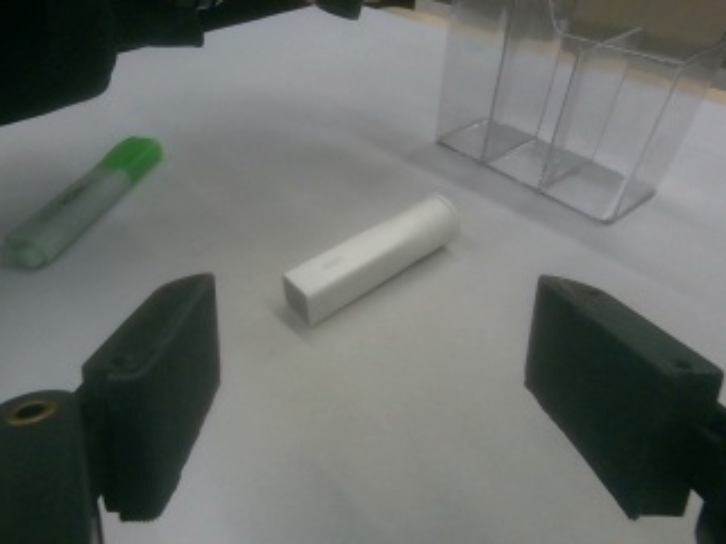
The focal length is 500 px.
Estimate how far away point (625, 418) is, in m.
0.074
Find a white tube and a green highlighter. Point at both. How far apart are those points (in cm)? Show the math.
White tube: at (373, 257), depth ~ 21.6 cm
Green highlighter: at (80, 200), depth ~ 26.6 cm
Difference across the image ~ 15.7 cm
Depth difference = 26.6 - 21.6 = 5.0 cm
Distance = sqrt(difference across the image**2 + depth difference**2) = sqrt(15.7**2 + 5.0**2) = 16.5 cm
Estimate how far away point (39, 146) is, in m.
0.339
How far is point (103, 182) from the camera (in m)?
0.281
